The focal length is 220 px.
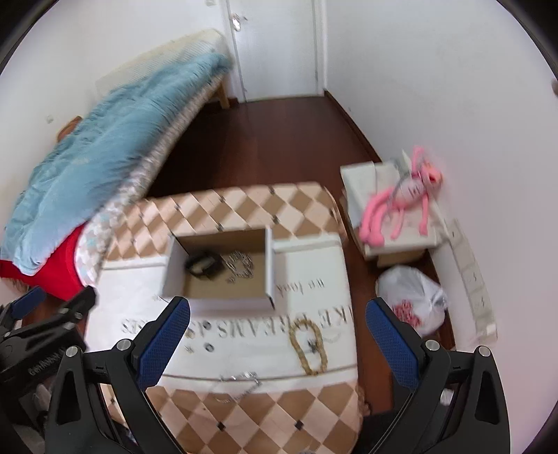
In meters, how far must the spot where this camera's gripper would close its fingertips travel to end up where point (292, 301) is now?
0.234

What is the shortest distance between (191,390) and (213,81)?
1.852 metres

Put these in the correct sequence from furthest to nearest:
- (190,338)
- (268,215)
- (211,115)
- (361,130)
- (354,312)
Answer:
(211,115) > (361,130) > (354,312) > (268,215) > (190,338)

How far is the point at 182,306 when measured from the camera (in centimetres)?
9.6

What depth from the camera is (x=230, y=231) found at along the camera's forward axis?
1.177 ft

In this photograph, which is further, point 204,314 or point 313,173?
point 313,173

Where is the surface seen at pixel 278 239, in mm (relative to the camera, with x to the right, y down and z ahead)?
(2, 3, 424)

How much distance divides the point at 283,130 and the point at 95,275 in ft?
5.162

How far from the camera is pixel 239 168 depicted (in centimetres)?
130.2

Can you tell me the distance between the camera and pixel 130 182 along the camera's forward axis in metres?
0.604

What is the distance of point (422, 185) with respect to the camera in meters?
0.644

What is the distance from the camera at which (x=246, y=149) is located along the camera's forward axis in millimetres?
1425

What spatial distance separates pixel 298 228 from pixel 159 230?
0.329m

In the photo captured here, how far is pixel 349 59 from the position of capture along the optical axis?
1121 mm

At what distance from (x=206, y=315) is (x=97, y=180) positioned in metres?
0.538

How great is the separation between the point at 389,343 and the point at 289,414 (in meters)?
0.277

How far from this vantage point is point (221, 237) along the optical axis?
0.371m

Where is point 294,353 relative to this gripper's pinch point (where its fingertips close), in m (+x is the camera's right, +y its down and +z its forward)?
(0.027, 0.144, 0.170)

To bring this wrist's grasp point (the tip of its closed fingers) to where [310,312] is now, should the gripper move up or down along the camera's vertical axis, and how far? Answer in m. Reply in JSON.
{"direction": "down", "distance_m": 0.086}

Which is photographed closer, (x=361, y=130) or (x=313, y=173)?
(x=313, y=173)

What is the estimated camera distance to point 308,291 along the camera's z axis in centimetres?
35.8

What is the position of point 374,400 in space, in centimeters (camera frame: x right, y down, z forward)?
(34.9, 58.4, 54.6)

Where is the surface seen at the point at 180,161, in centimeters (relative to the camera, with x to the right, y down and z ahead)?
(-73.3, -57.4, 143.7)

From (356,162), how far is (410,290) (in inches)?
36.57

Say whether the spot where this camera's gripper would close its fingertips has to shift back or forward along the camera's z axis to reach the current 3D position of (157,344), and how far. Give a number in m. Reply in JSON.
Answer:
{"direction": "back", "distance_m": 0.060}

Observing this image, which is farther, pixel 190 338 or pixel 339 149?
pixel 339 149

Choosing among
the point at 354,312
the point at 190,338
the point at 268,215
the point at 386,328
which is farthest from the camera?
the point at 354,312
